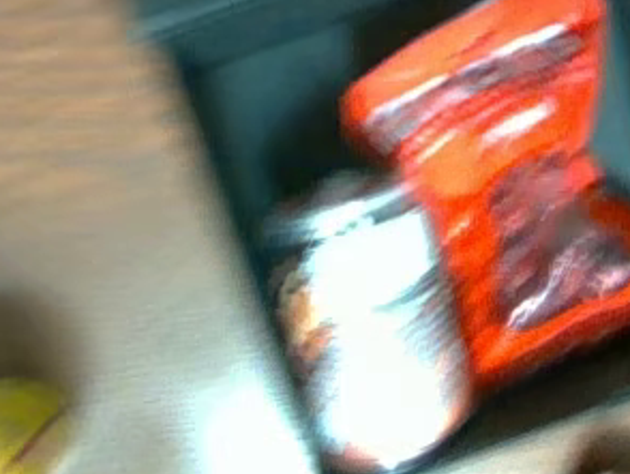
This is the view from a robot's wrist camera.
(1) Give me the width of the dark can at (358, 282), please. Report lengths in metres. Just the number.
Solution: 0.066
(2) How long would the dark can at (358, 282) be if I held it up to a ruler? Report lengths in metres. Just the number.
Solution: 0.111
